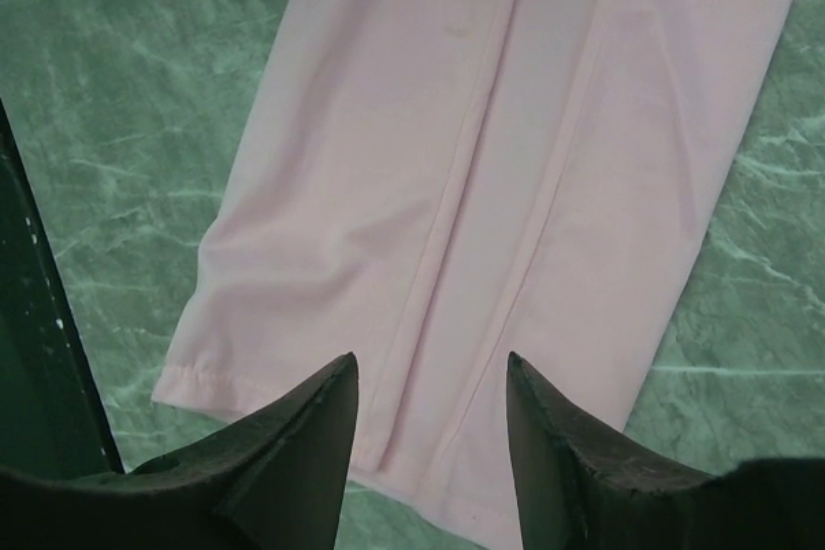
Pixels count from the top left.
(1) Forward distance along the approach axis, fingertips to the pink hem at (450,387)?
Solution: 6.6 cm
